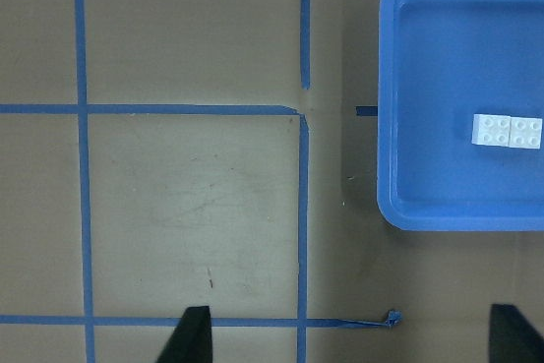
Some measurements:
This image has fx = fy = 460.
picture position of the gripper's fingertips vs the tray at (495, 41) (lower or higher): Lower.
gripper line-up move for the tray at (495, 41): 6.9 inches right, 5.2 inches up.
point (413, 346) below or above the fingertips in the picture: Below.
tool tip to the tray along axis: 13.7 inches.
